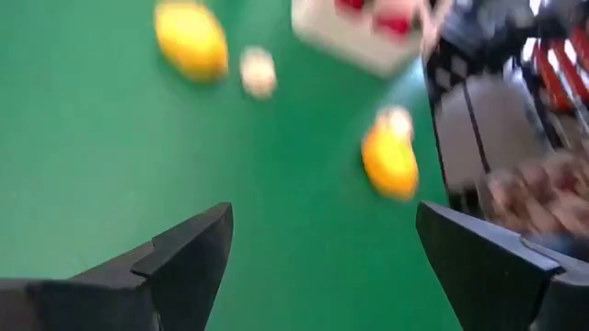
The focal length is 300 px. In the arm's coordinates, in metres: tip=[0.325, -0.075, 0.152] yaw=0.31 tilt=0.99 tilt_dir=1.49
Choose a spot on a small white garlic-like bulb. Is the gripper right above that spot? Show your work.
Small white garlic-like bulb: pixel (259, 74)
Spot straight below the gripper: (209, 284)
Error right in the picture ~ 0.011 m
Error up in the picture ~ 0.202 m
Picture right, in the arm's axes = (cos(yaw), sin(yaw)) = (cos(0.31), sin(0.31)) = (0.952, 0.305)
Picture up, in the arm's axes = (-sin(yaw), cos(yaw)) = (-0.305, 0.952)
Move = error right * picture right + error up * picture up = 0.011 * (0.952, 0.305) + 0.202 * (-0.305, 0.952) = (-0.051, 0.196) m
Target = tip + move = (0.325, -0.075) + (-0.051, 0.196) = (0.274, 0.121) m
Length of the move = sqrt((-0.051)**2 + 0.196**2) = 0.203 m
Lined up (within 0.02 m)? 0.203 >= 0.02, so no
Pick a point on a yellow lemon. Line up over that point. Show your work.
Yellow lemon: pixel (189, 31)
Spot straight below the gripper: (209, 284)
Error right in the picture ~ -0.063 m
Error up in the picture ~ 0.201 m
Picture right, in the arm's axes = (cos(yaw), sin(yaw)) = (cos(0.31), sin(0.31)) = (0.952, 0.305)
Picture up, in the arm's axes = (-sin(yaw), cos(yaw)) = (-0.305, 0.952)
Move = error right * picture right + error up * picture up = -0.063 * (0.952, 0.305) + 0.201 * (-0.305, 0.952) = (-0.121, 0.172) m
Target = tip + move = (0.325, -0.075) + (-0.121, 0.172) = (0.204, 0.097) m
Length of the move = sqrt((-0.121)**2 + 0.172**2) = 0.210 m
Lined up before moving (within 0.02 m)? 0.210 >= 0.02, so no
